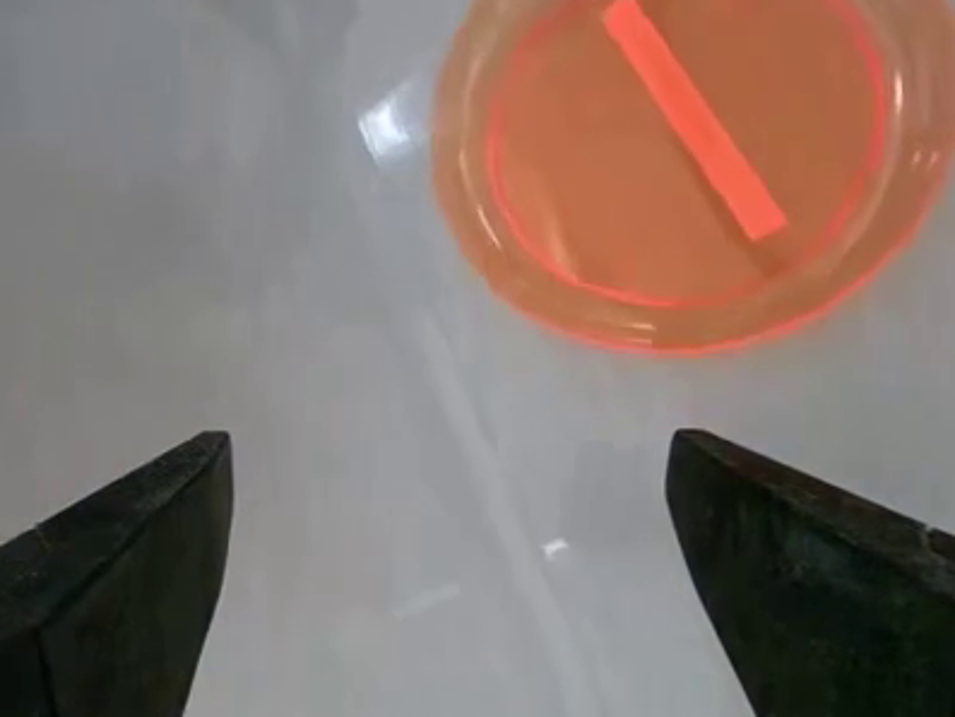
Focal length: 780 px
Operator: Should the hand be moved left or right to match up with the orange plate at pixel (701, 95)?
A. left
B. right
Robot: B
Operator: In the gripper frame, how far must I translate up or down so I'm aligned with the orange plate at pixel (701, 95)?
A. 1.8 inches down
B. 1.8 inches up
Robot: B
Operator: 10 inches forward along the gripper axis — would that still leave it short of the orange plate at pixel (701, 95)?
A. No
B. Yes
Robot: A
